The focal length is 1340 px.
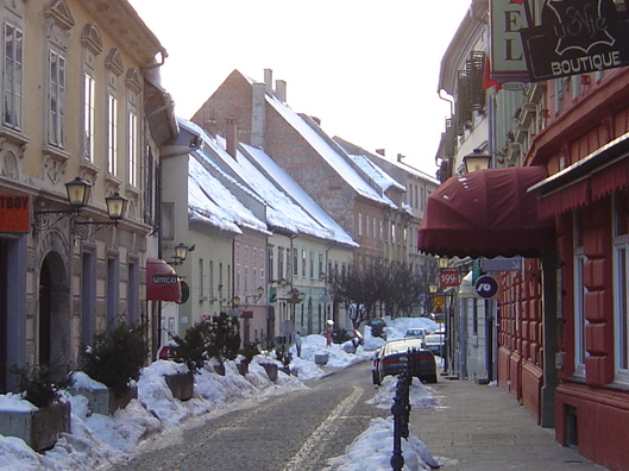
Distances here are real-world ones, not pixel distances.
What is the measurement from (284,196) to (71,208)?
164 ft

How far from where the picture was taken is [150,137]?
35.2 meters

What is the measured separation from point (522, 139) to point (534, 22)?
8.00 meters

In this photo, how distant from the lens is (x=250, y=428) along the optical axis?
20807mm

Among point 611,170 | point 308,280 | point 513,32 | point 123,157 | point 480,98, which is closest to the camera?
point 611,170

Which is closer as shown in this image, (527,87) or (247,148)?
(527,87)

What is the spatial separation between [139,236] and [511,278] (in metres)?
9.08

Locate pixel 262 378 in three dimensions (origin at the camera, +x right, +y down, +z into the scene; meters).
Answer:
(-1.34, 3.62, 34.13)

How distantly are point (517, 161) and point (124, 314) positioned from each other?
10.0 m

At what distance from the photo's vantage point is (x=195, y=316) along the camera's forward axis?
4643 cm

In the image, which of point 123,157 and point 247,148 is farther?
point 247,148

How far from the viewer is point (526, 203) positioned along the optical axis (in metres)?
18.8

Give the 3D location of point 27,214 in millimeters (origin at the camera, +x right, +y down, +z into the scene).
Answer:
(-4396, -316, 20306)

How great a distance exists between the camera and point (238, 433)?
19886 millimetres

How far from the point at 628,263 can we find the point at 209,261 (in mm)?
34425

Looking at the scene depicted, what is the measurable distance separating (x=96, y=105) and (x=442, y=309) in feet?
102

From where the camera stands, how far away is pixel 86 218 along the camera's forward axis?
2672 cm

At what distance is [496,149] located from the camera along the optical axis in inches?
1250

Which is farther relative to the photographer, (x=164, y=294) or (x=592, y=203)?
(x=164, y=294)

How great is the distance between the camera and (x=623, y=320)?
14.7m

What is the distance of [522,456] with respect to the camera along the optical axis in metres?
15.8

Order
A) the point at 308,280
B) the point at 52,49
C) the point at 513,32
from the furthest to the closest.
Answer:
the point at 308,280 → the point at 52,49 → the point at 513,32

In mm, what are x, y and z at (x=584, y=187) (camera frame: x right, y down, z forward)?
(2722, -493, 13691)
